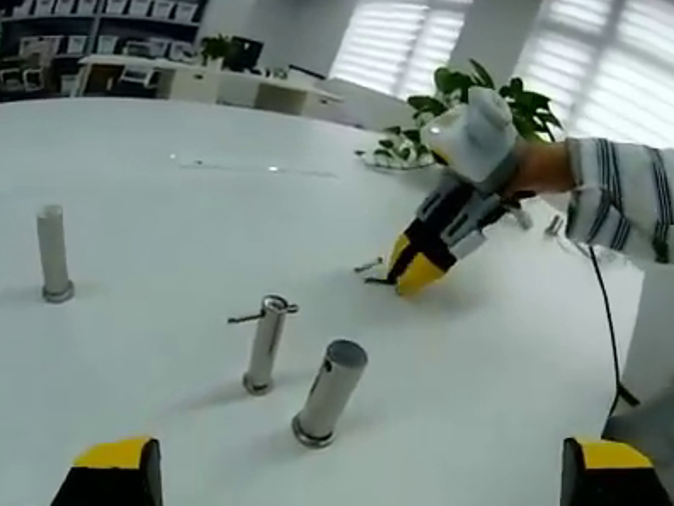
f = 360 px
How far into the scene is the spot at (514, 188), counting from the camera? 0.9 ft
What's the depth to the spot at (344, 38)? 12.6 ft
In this picture, how far from the camera is the spot at (508, 437)? 0.7 ft
Which is the closer of the two, the spot at (382, 270) or the spot at (286, 17)? the spot at (382, 270)
Compute the depth of the spot at (502, 60) in camera coordinates. 7.7 ft
Let me know the depth of the spot at (339, 126). 4.2 ft
In three-dimensional space, how far apart are the spot at (339, 126) and the spot at (286, 17)? 15.4 ft
